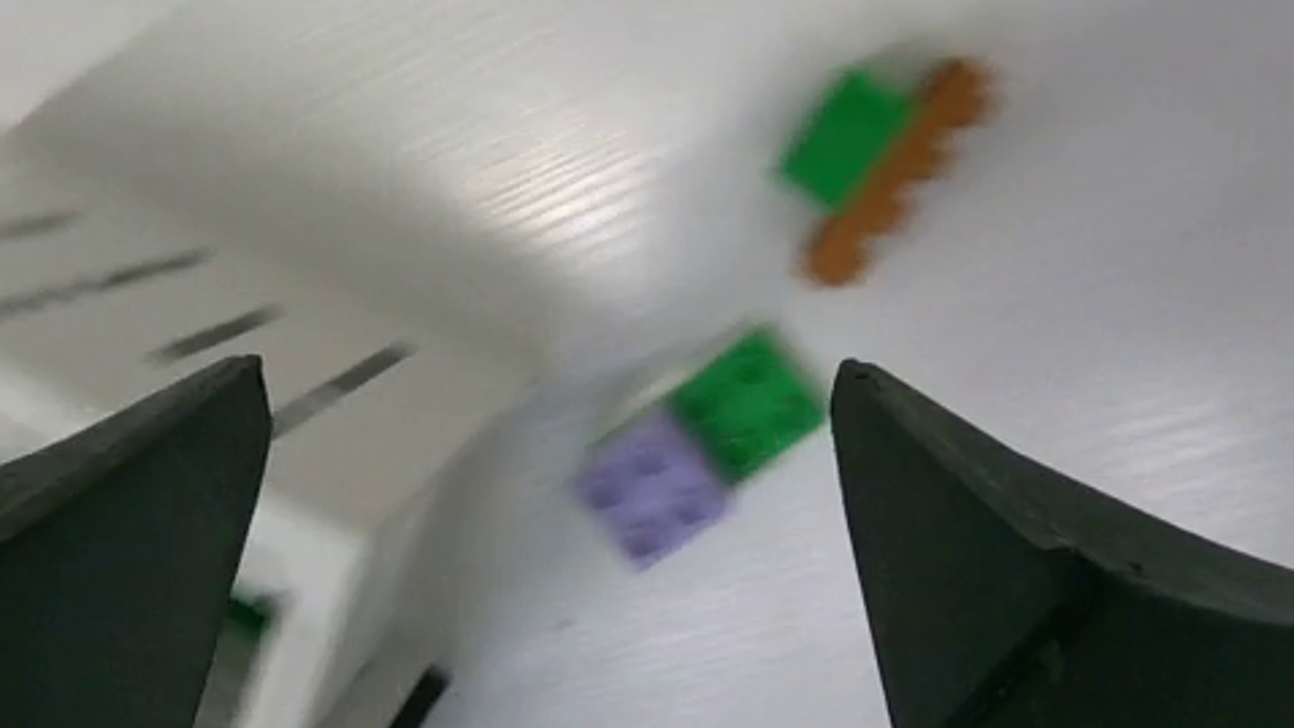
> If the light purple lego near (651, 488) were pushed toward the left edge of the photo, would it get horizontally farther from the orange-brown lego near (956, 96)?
yes
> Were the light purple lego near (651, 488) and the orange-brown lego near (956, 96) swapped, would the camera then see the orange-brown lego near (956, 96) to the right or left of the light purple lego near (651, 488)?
left
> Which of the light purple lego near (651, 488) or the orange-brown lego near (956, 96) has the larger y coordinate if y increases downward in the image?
the light purple lego
